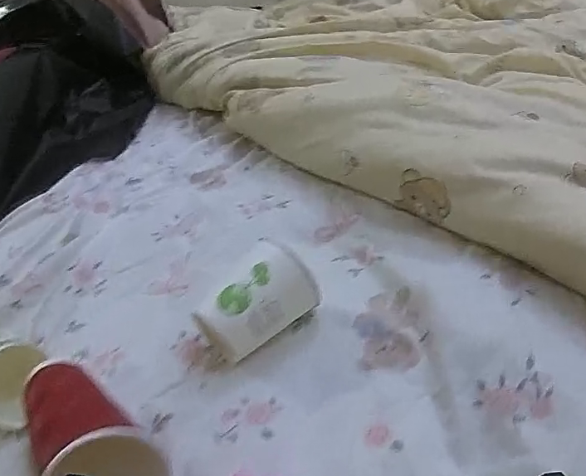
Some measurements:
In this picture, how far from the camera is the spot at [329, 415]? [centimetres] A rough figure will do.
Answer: 33 cm
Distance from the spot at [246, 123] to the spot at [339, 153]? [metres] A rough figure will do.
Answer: 0.19 m
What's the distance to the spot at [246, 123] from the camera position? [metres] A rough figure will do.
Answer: 0.65 m
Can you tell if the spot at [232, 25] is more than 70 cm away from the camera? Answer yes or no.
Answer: yes
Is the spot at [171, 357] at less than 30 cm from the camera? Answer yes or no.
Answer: no
